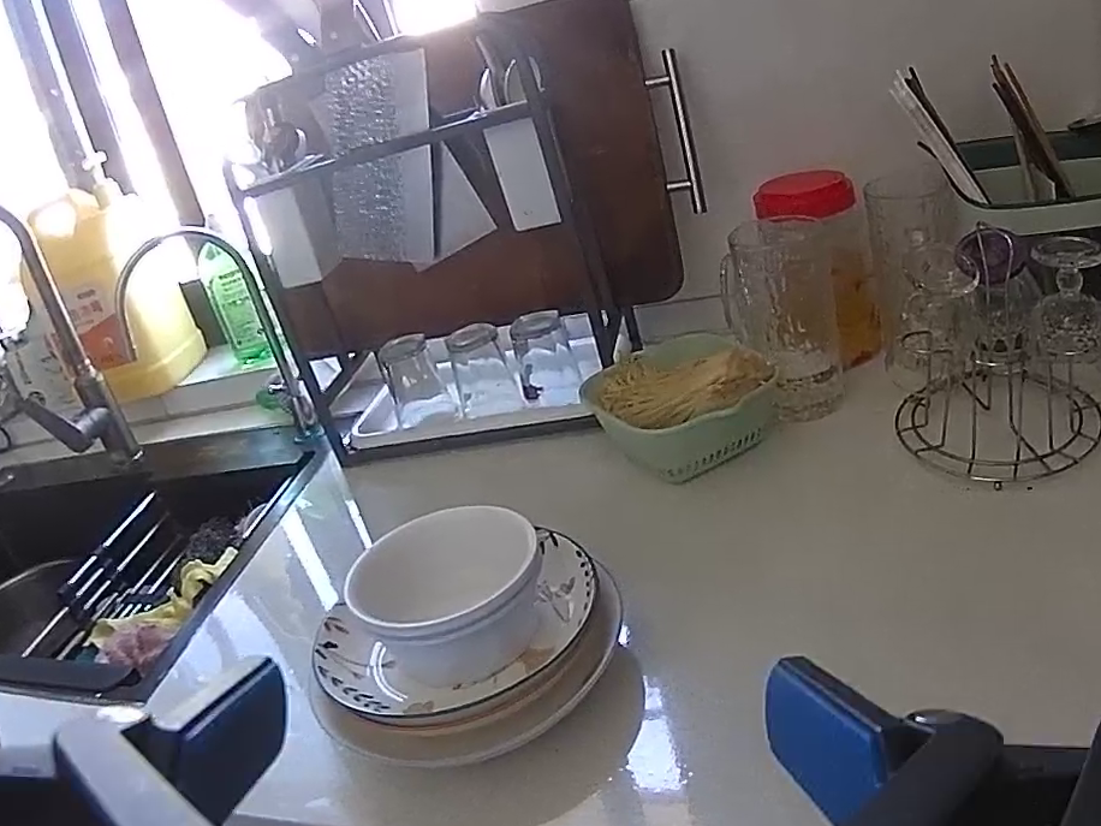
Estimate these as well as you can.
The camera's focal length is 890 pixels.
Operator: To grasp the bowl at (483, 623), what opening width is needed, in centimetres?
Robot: I'd put it at 11.3 cm.
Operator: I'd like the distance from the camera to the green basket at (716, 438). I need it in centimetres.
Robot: The depth is 64.6 cm.
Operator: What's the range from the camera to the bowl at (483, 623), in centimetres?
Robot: About 46.6 cm from the camera.
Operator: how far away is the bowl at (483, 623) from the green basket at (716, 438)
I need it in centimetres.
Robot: Straight line: 26.3 cm.
